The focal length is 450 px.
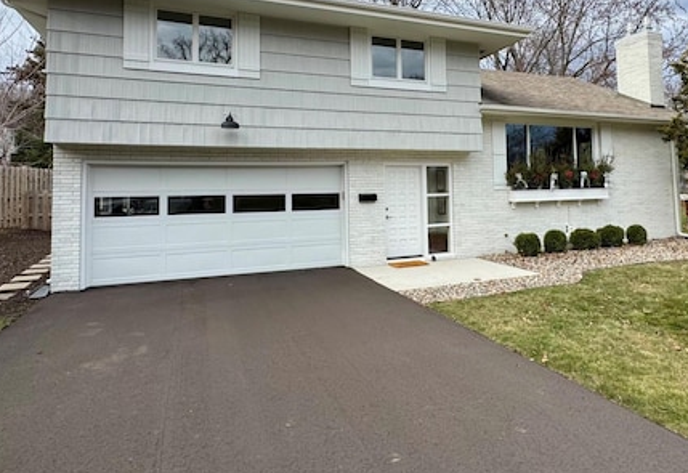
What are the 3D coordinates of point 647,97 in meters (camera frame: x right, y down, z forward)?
(8.63, -3.96, 11.95)

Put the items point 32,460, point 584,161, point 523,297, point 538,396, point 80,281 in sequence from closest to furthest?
point 32,460 < point 538,396 < point 523,297 < point 80,281 < point 584,161

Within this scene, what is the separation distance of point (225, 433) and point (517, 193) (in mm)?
8293

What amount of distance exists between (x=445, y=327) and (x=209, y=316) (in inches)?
115

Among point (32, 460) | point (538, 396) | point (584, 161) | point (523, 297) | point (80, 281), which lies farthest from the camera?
point (584, 161)

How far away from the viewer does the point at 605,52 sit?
18.3 meters

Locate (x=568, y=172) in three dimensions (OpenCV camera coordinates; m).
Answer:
(5.17, -1.48, 9.95)

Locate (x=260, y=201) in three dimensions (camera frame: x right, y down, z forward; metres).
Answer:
(-1.49, -0.68, 8.42)

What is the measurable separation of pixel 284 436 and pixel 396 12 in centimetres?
712

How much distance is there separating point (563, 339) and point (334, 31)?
20.9ft

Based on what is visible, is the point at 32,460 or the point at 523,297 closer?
the point at 32,460

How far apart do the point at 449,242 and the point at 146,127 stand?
20.1 ft

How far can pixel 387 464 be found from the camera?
8.96 ft

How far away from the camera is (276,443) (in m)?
3.01

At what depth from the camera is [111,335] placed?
5.33 meters

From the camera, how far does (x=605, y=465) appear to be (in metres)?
2.60

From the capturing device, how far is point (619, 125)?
10637mm

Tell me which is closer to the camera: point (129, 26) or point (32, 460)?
point (32, 460)

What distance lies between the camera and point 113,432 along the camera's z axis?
3248 mm

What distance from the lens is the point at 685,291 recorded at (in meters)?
6.46

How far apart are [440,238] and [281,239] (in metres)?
3.38

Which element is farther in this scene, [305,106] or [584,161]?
[584,161]

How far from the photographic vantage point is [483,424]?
3135 mm
